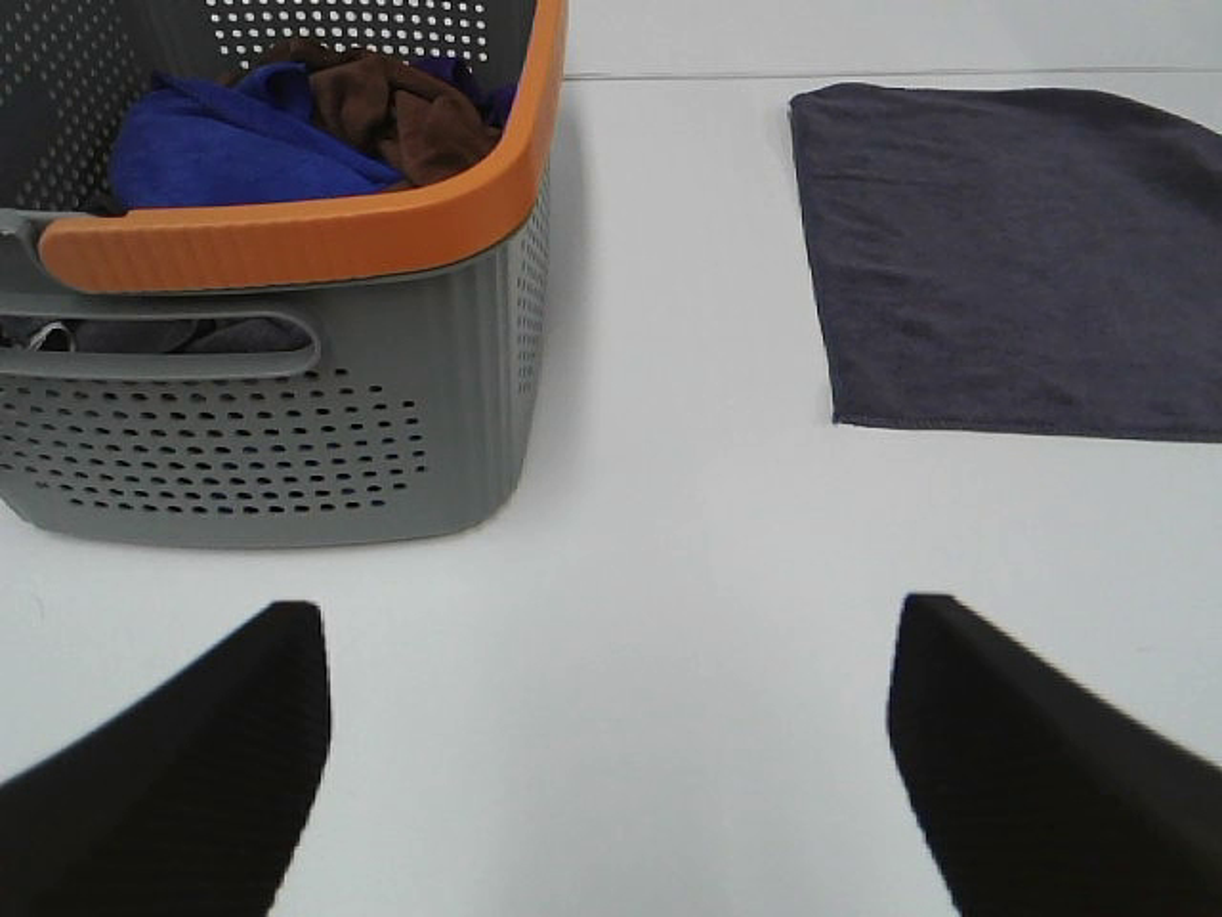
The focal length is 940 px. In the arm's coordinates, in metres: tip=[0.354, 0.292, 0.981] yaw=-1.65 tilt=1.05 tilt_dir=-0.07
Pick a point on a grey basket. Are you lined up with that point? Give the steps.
Grey basket: pixel (287, 421)
Where the gripper would land if it went straight down: below the picture
Error right in the picture ≈ -0.116 m
Error up in the picture ≈ 0.167 m
Picture right, in the arm's axes = (cos(yaw), sin(yaw)) = (cos(-1.65), sin(-1.65)) = (-0.079, -0.997)
Picture up, in the arm's axes = (-sin(yaw), cos(yaw)) = (0.997, -0.079)
Move = error right × picture right + error up × picture up = -0.116 × (-0.079, -0.997) + 0.167 × (0.997, -0.079) = (0.176, 0.102) m
Target = tip + move = (0.354, 0.292) + (0.176, 0.102) = (0.530, 0.394) m
Length of the move = √(0.176² + 0.102²) = 0.203 m
Lined up (within 0.02 m)? 0.203 ≥ 0.02, so no
